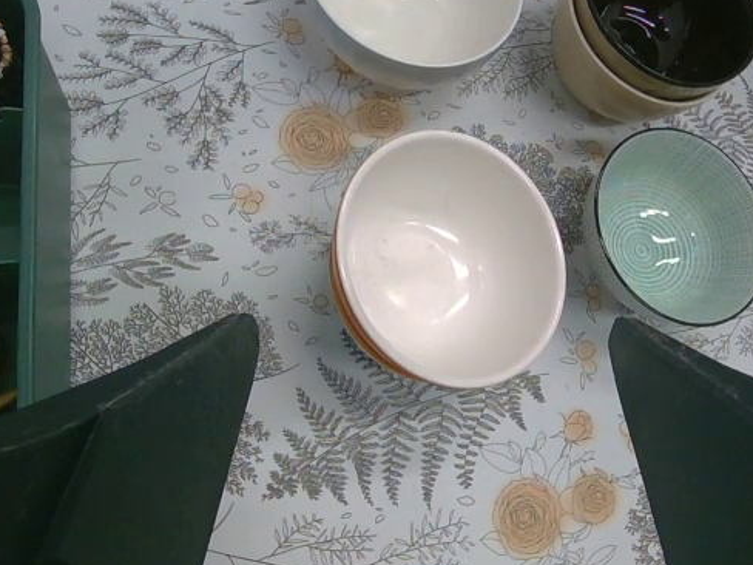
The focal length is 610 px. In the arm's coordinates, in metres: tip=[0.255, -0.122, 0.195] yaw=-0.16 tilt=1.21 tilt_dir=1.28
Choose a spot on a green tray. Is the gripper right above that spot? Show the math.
Green tray: pixel (34, 312)
Spot straight below the gripper: (328, 390)
Offset right in the picture ≈ -0.113 m
Offset up in the picture ≈ 0.016 m
Picture right, in the arm's axes = (cos(yaw), sin(yaw)) = (cos(-0.16), sin(-0.16)) = (0.987, -0.159)
Picture up, in the arm's axes = (-sin(yaw), cos(yaw)) = (0.159, 0.987)
Move = offset right × picture right + offset up × picture up = -0.113 × (0.987, -0.159) + 0.016 × (0.159, 0.987) = (-0.109, 0.034) m
Goal = tip + move = (0.255, -0.122) + (-0.109, 0.034) = (0.146, -0.088) m
Distance to move = √((-0.109)² + 0.034²) = 0.114 m
Lined up (within 0.02 m)? 0.114 ≥ 0.02, so no
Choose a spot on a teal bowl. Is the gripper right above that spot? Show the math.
Teal bowl: pixel (675, 221)
Spot straight below the gripper: (328, 390)
Offset right in the picture ≈ 0.198 m
Offset up in the picture ≈ 0.104 m
Picture right, in the arm's axes = (cos(yaw), sin(yaw)) = (cos(-0.16), sin(-0.16)) = (0.987, -0.159)
Picture up, in the arm's axes = (-sin(yaw), cos(yaw)) = (0.159, 0.987)
Move = offset right × picture right + offset up × picture up = 0.198 × (0.987, -0.159) + 0.104 × (0.159, 0.987) = (0.212, 0.071) m
Goal = tip + move = (0.255, -0.122) + (0.212, 0.071) = (0.467, -0.051) m
Distance to move = √(0.212² + 0.071²) = 0.224 m
Lined up (within 0.02 m)? 0.224 ≥ 0.02, so no
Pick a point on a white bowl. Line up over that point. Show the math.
White bowl: pixel (445, 236)
Spot straight below the gripper: (328, 390)
Offset right in the picture ≈ 0.052 m
Offset up in the picture ≈ 0.078 m
Picture right, in the arm's axes = (cos(yaw), sin(yaw)) = (cos(-0.16), sin(-0.16)) = (0.987, -0.159)
Picture up, in the arm's axes = (-sin(yaw), cos(yaw)) = (0.159, 0.987)
Move = offset right × picture right + offset up × picture up = 0.052 × (0.987, -0.159) + 0.078 × (0.159, 0.987) = (0.064, 0.069) m
Goal = tip + move = (0.255, -0.122) + (0.064, 0.069) = (0.319, -0.053) m
Distance to move = √(0.064² + 0.069²) = 0.094 m
Lined up before moving (within 0.02 m)? 0.094 ≥ 0.02, so no
